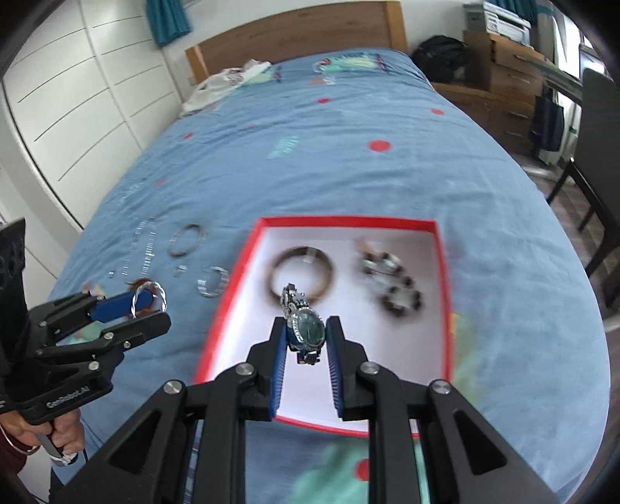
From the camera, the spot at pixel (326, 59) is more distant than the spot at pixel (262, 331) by 0.693 m.
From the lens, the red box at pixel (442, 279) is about 0.190 m away.
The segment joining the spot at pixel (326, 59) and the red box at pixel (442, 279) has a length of 1.314 m.
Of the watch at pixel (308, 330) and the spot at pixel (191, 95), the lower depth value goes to the watch at pixel (308, 330).
